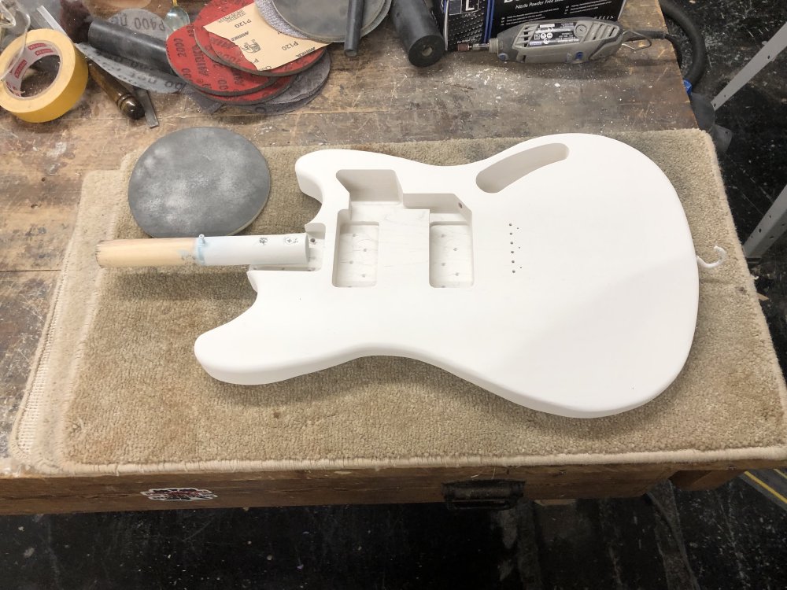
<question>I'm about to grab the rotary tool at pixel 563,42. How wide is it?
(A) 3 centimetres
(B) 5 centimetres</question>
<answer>(B)</answer>
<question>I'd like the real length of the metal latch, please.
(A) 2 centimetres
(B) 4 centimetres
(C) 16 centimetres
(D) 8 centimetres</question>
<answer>(D)</answer>
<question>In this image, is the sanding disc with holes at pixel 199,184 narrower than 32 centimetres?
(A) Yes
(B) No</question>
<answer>(A)</answer>
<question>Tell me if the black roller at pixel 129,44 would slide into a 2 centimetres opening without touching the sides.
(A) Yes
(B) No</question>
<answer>(B)</answer>
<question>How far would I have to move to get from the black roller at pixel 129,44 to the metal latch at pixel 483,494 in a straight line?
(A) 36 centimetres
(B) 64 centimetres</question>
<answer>(B)</answer>
